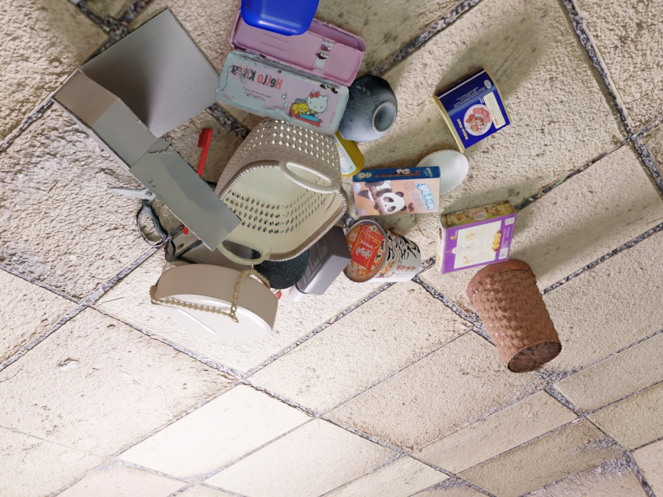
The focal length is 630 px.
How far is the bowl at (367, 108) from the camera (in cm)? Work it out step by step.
Edge pixels: (367, 74), (367, 141)
True size across the line of sight ~ 10.5 cm
Size in the image = 141 - 74 = 67 px
Depth = focal length * true size / size in the image = 630 * 10.5 / 67 = 98.7 cm
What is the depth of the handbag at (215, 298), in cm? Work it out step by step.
Edge pixels: (149, 289), (276, 313)
True size across the line of sight ~ 23.5 cm
Size in the image = sqrt((276 - 149)**2 + (313 - 289)**2) = 129 px
Depth = focal length * true size / size in the image = 630 * 23.5 / 129 = 114.8 cm
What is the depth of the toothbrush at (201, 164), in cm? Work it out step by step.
Edge pixels: (207, 128), (183, 232)
True size across the line of sight ~ 18.1 cm
Size in the image = sqrt((207 - 183)**2 + (232 - 128)**2) = 107 px
Depth = focal length * true size / size in the image = 630 * 18.1 / 107 = 106.6 cm
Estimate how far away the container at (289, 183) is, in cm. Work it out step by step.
Edge pixels: (278, 120), (278, 261)
True size across the line of sight ~ 22.5 cm
Size in the image = 261 - 120 = 141 px
Depth = focal length * true size / size in the image = 630 * 22.5 / 141 = 100.5 cm
